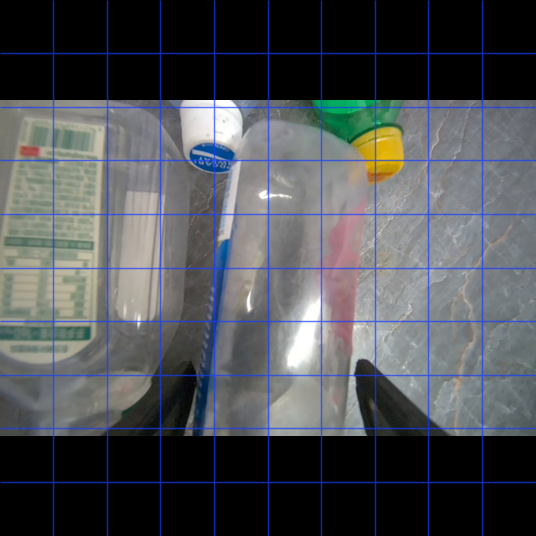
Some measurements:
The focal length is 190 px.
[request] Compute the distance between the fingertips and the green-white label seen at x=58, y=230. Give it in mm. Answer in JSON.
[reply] {"answer_mm": 99}
